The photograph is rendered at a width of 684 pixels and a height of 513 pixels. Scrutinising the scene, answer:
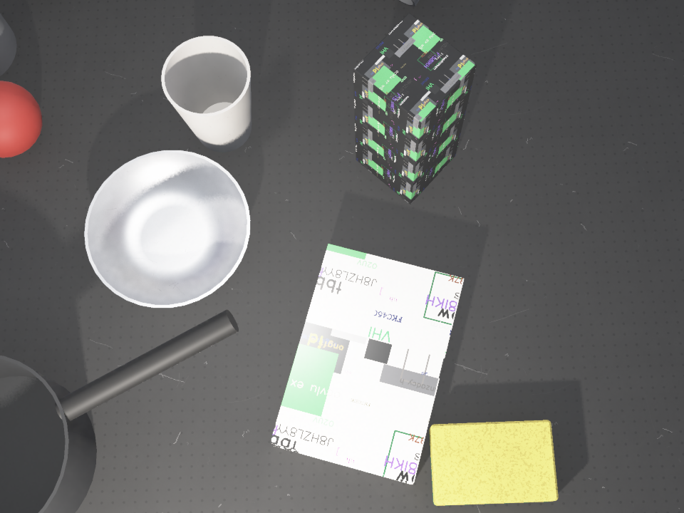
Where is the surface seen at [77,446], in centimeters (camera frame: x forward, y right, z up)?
(81.9, -23.5, -16.8)

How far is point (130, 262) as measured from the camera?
3.052ft

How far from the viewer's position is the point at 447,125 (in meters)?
0.836

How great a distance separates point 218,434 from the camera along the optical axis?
886mm

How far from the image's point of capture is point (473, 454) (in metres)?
0.844

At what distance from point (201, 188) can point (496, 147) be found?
308mm

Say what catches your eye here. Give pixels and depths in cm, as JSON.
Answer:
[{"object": "box", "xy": [410, 106], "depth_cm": 76.2}, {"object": "sponge", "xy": [492, 462], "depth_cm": 84.1}]

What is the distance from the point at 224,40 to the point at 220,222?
7.18 inches

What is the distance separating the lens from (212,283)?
907mm

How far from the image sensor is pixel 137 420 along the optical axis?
0.892 m

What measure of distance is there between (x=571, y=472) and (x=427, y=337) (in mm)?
184

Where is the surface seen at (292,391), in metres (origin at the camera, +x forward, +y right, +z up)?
(0.863, -0.046, -0.126)

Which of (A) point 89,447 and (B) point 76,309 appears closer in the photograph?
(A) point 89,447

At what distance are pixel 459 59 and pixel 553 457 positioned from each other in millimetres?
368

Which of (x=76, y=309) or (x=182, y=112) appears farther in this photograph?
(x=76, y=309)

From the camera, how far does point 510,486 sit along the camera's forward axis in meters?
0.835

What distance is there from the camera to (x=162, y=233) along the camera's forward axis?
941 millimetres

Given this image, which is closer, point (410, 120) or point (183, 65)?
point (410, 120)
